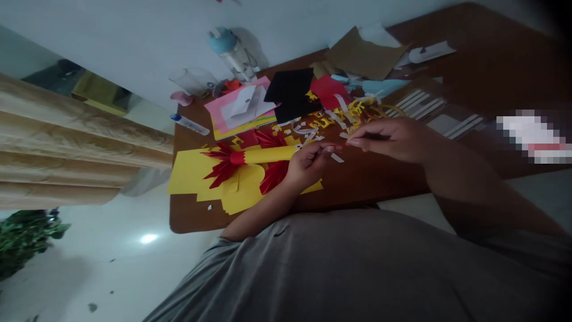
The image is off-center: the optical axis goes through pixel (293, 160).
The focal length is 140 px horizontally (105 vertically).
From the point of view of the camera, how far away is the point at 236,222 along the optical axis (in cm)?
30.7

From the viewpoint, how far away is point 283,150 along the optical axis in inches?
16.07

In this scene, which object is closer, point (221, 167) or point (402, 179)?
point (402, 179)

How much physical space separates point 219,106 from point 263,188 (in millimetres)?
466

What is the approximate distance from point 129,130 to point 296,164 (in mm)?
945

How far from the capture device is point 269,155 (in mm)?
405

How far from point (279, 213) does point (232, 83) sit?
2.229 feet

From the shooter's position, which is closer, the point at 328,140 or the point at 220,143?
the point at 328,140

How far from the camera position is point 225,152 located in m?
0.458

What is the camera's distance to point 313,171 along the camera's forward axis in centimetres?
26.1

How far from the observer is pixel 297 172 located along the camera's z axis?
26.4cm

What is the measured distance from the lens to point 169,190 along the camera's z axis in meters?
0.490

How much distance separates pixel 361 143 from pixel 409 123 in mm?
69

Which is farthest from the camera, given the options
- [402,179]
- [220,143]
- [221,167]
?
[220,143]

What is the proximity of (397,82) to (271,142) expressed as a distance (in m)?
0.450

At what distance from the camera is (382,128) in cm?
21.3

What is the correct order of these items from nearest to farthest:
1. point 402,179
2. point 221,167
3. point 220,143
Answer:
point 402,179 < point 221,167 < point 220,143

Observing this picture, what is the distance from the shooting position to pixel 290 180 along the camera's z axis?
0.901 feet

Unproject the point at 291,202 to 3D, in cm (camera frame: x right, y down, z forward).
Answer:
(-0.5, 12.2, 30.4)

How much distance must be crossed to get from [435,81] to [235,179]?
0.694 m

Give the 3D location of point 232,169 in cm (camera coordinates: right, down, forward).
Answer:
(-19.1, 3.9, 43.7)

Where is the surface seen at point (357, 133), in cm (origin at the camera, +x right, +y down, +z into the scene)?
(10.7, -6.0, 23.7)
